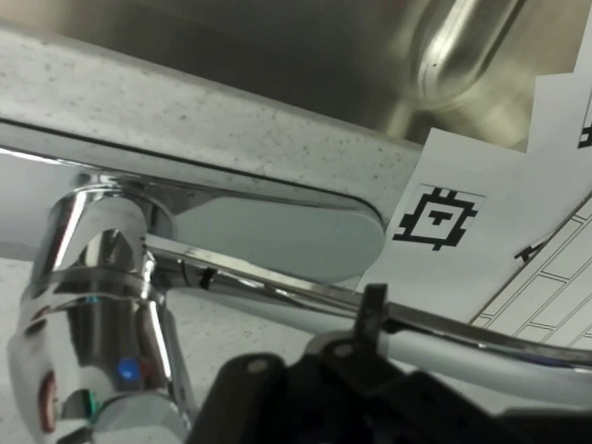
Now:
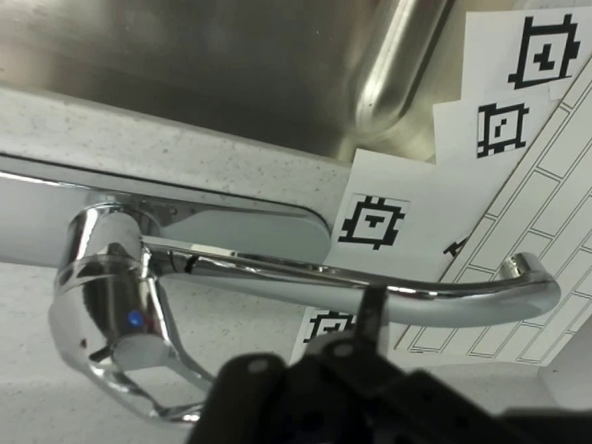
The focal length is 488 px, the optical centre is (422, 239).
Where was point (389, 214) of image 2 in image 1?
[459, 210]
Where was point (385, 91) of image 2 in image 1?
[457, 50]
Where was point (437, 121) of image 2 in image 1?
[539, 98]
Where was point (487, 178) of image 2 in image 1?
[584, 173]
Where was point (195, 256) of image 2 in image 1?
[213, 269]
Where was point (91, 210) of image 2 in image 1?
[80, 193]
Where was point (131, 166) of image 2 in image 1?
[136, 135]
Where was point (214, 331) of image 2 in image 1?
[235, 333]
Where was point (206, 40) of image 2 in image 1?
out of view
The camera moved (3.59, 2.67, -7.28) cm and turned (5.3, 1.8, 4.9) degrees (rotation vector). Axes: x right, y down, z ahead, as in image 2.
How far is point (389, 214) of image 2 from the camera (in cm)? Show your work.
Same point in image 1: (459, 210)
Lens distortion: small
Without the rotation = (459, 210) rotated by (-5.3, -1.8, -4.9) degrees = (443, 253)
Shift in x = 443 − 389 = 54 px
Pixels from centre = 443 − 422 = 21 px
Depth = (focal length × move right − pixels from centre × move ahead) ÷ shift = (488 × 3.59 − 21 × (-7.28)) ÷ 54 = (1751.92 − (-152.88)) ÷ 54 = 1904.8 ÷ 54 = 35.3 cm
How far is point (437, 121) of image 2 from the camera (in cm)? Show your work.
Same point in image 1: (539, 98)
Lens distortion: small
Without the rotation = (539, 98) rotated by (-5.3, -1.8, -4.9) degrees = (510, 138)
Shift in x = 510 − 437 = 73 px
Pixels from centre = 510 − 422 = 88 px
Depth = (focal length × move right − pixels from centre × move ahead) ÷ shift = (488 × 3.59 − 88 × (-7.28)) ÷ 73 = (1751.92 − (-640.64)) ÷ 73 = 2392.56 ÷ 73 = 32.8 cm
